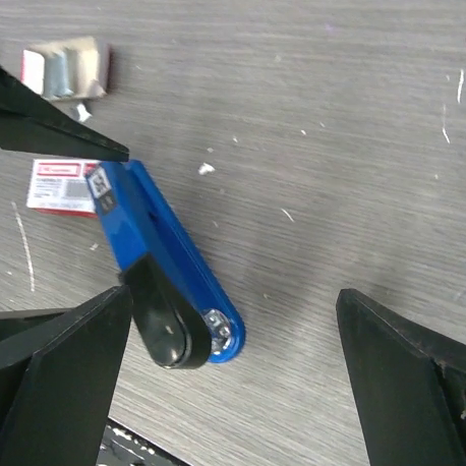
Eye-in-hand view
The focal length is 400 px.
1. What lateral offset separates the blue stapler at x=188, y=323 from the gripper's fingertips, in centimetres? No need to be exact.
Probably 2 centimetres left.
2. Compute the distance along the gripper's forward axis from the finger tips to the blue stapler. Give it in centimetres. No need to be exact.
Around 2 centimetres forward.
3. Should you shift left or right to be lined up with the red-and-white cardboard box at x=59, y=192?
For the red-and-white cardboard box at x=59, y=192, it's left.
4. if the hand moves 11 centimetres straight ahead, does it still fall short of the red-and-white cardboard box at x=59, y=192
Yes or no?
yes
